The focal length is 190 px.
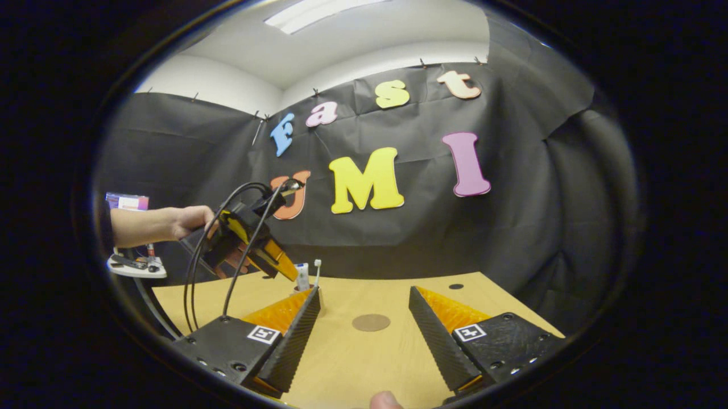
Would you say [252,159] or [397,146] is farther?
[252,159]

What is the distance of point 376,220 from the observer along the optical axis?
31.91 inches

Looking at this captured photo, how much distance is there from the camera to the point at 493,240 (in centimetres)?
60.3

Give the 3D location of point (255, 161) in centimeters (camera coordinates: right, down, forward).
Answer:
(-89.7, -44.8, 123.7)

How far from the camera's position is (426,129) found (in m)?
0.745

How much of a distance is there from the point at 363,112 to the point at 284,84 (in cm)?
163.4

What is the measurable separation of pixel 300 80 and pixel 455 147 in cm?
208.8

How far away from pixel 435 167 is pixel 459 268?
1.611ft

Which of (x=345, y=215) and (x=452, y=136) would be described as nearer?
(x=452, y=136)

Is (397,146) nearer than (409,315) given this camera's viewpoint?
No

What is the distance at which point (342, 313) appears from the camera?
43.5 cm

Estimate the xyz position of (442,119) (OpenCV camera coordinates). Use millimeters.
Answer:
(359, -488, 713)

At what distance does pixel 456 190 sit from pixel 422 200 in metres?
0.150

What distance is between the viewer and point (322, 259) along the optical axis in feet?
2.916

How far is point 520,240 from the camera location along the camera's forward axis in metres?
0.539

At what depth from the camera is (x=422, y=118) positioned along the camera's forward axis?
761 millimetres

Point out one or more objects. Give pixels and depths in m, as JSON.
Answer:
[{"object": "coaster", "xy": [371, 322], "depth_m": 0.374}]

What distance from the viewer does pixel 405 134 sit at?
0.793 metres
